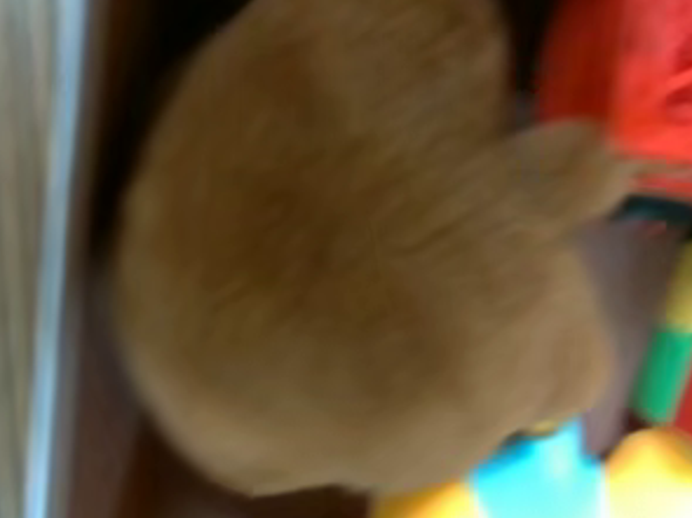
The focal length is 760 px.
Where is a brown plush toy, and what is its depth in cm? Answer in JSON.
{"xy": [362, 326], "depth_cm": 11.6}
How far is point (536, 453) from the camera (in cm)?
17.5
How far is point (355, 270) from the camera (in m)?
0.117
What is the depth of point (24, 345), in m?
0.201
